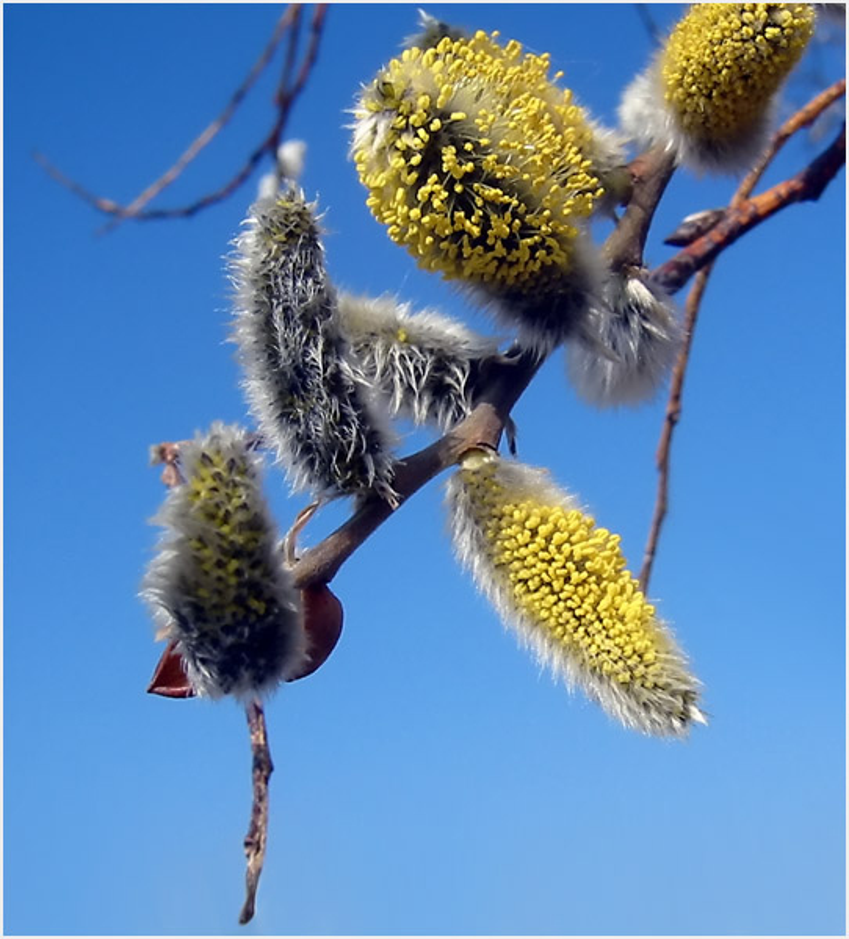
| the sunlit catkin at (487, 176) end-to-end length | 0.031 m. |
| the sunlit catkin at (487, 176) span across | 0.022 m. |
| the reddish brown bud scale at (317, 645) depth from viewpoint | 0.187 m. |
| max dimension of the fuzzy gray catkin at (304, 359) | 0.028 m. |
| the fuzzy gray catkin at (304, 359) camera distance | 0.188 m. |
